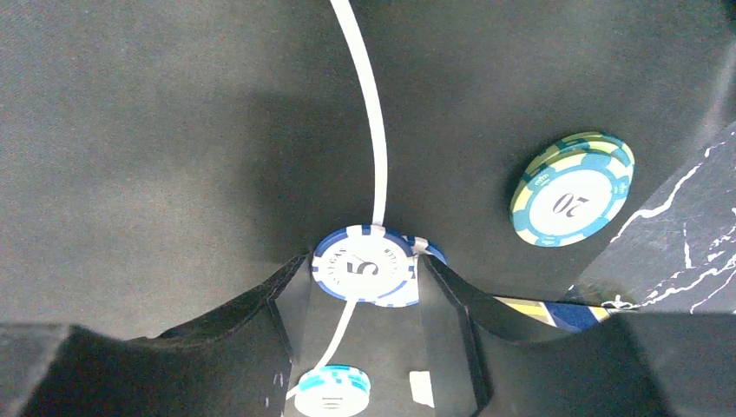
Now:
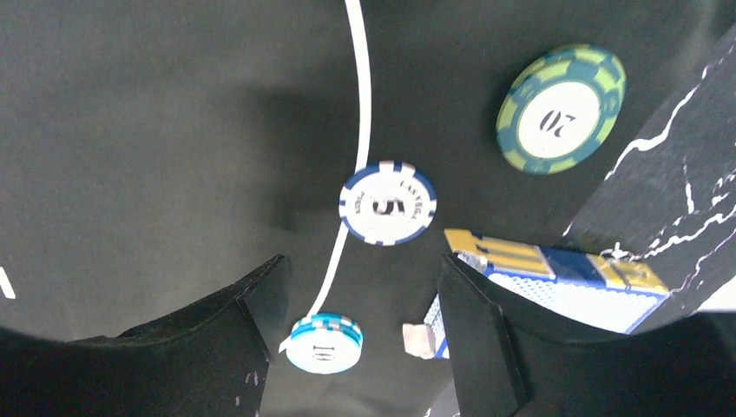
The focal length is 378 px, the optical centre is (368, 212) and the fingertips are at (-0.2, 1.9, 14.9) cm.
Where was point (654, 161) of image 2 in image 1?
[657, 226]
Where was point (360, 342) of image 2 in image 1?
[368, 390]
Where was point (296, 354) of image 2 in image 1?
[304, 404]
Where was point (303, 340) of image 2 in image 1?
[311, 392]
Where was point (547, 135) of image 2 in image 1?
[559, 215]
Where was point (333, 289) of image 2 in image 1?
[342, 344]
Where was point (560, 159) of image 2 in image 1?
[570, 234]
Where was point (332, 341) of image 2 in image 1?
[341, 392]
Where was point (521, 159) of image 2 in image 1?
[533, 236]
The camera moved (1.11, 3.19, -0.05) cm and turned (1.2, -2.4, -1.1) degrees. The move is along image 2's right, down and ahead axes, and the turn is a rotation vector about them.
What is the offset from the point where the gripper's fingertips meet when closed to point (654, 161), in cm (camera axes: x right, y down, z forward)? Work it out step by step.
Match in image 1: (657, 226)
Lens distortion: small
With the camera's turn undone = (657, 226) rotated by (-1.2, 2.4, 1.1) degrees = (683, 240)
Disparity in y = 240 - 161 = 79 px
Pixels from centre = 240 - 212 = 28 px
Depth = (focal length × move down - pixels from centre × move ahead) / disparity = (378 × 3.19 - 28 × (-0.05)) / 79 = (1205.82 - (-1.4)) / 79 = 1207.22 / 79 = 15.3 cm
Right of the camera ≈ 11.8 cm
Down from the camera ≈ -2.1 cm
From the fingertips = (right, down, depth) - fingertips = (11.8, -2.1, 15.3) - (-0.2, 1.9, 14.9) = (12.0, -4.0, 0.4) cm
If I closed now, would that point be between the fingertips? no
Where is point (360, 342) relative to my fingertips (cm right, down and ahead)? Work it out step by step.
Match in image 1: (368, 390)
Lens distortion: small
With the camera's turn undone = (368, 390) rotated by (-1.2, 2.4, 1.1) degrees = (380, 400)
Disparity in y = 400 - 342 = 58 px
Pixels from centre = 400 - 212 = 188 px
Depth = (focal length × move down - pixels from centre × move ahead) / disparity = (378 × 3.19 - 188 × (-0.05)) / 58 = (1205.82 - (-9.4)) / 58 = 1215.22 / 58 = 21.0 cm
Right of the camera = (x - centre x) × depth / focal length = (360 - 368) × 21.0 / 378 = -0.4 cm
Down from the camera = (y - centre y) × depth / focal length = (342 - 212) × 21.0 / 378 = 7.2 cm
From the fingertips = (right, down, depth) - fingertips = (-0.4, 7.2, 21.0) - (-0.2, 1.9, 14.9) = (-0.2, 5.3, 6.1) cm
If I closed now, would that point be between the fingertips? no
